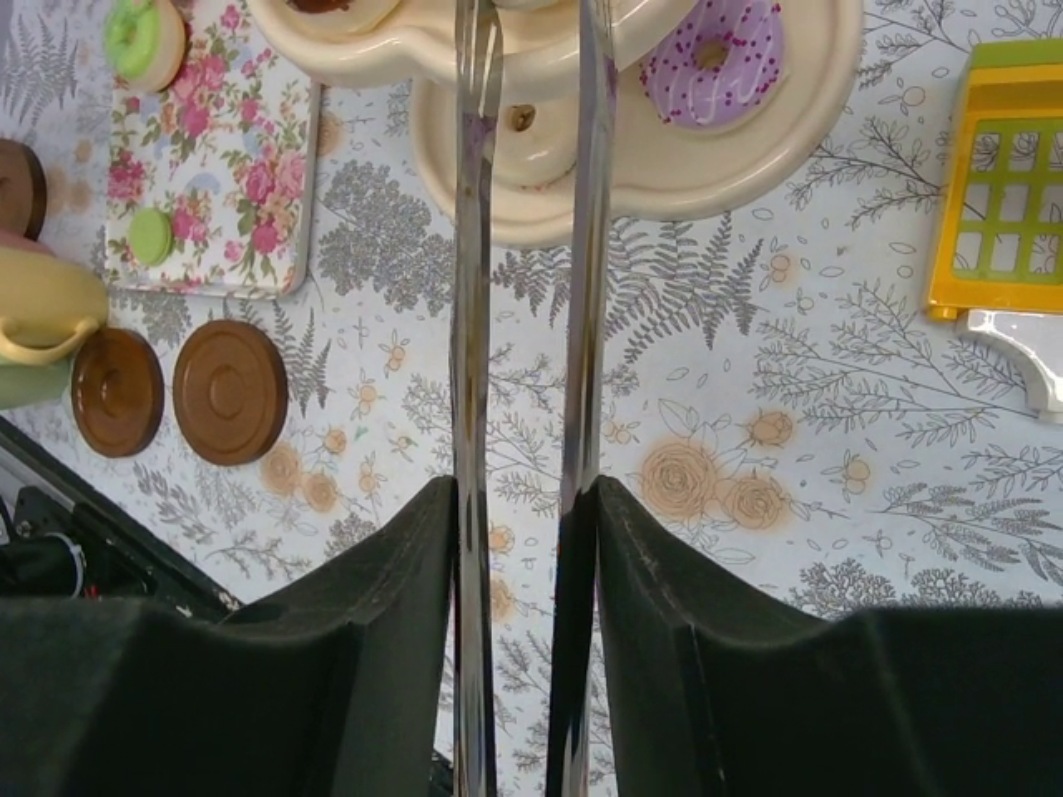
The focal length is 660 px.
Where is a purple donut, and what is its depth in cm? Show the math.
Position in the image: (695, 90)
Edges: (641, 64), (781, 64)
Span in pixels = 781 - 641 = 140 px
Real span: about 6.5 cm
Depth = focal length * real span / span in pixels = 660 * 6.5 / 140 = 30.6 cm
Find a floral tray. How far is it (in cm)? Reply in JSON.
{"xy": [211, 150], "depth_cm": 49.2}
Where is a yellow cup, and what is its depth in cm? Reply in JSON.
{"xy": [53, 299], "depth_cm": 51.0}
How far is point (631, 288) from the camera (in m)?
0.361
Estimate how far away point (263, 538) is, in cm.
48.7
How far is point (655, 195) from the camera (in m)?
0.342
